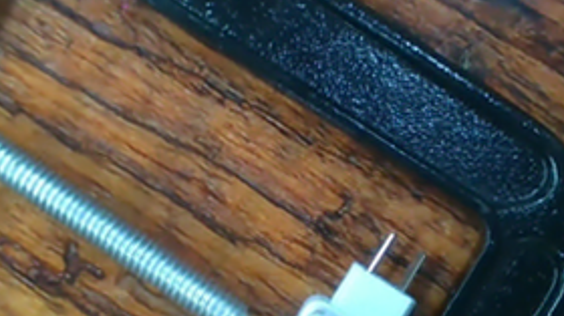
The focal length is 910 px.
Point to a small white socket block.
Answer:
[371,308]

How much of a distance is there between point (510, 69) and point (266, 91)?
9.8 centimetres

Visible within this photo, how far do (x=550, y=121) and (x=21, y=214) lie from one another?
8.39 inches

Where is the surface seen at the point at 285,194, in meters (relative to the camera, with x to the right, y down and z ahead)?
(0.001, 0.014, 0.361)

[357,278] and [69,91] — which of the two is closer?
[357,278]

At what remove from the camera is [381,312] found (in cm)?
34.0

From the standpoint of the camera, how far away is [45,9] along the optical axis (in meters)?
0.369

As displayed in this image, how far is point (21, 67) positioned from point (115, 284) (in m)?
0.094

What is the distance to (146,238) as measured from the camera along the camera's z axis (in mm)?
346

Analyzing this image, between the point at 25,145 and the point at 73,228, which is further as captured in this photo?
the point at 25,145

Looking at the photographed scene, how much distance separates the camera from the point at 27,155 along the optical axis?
0.349 m

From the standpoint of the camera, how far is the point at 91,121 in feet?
1.202

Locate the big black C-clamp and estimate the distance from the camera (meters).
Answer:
[289, 27], 0.350 meters

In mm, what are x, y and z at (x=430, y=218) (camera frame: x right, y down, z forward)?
(59, 24, 358)

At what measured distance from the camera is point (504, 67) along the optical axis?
35.8 cm

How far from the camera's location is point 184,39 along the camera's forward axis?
365 millimetres

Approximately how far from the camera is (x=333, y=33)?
34.9 centimetres

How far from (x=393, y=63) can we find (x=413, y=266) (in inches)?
3.10
